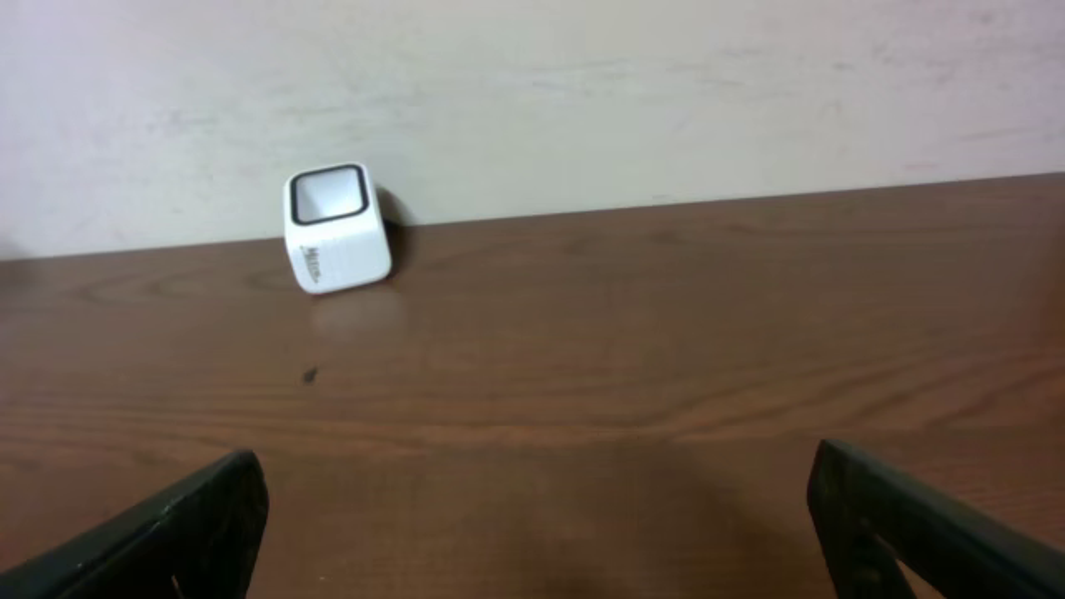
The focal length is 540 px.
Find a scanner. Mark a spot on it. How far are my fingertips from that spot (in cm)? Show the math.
Where the fingertips would meet: at (526, 495), depth ≈ 9.5 cm
Scanner: at (338, 225), depth ≈ 48.2 cm
Ahead = object depth − fingertip depth = 48.2 − 9.5 = 38.7 cm
Right of the fingertips ≈ -16.9 cm
Down from the fingertips ≈ -9.9 cm
Total distance = √(ahead² + right² + down²) = √(38.7² + (-16.9)² + (-9.9)²) = 43.4 cm
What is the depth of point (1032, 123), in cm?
53.5
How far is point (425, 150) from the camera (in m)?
0.576
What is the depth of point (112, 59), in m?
0.543
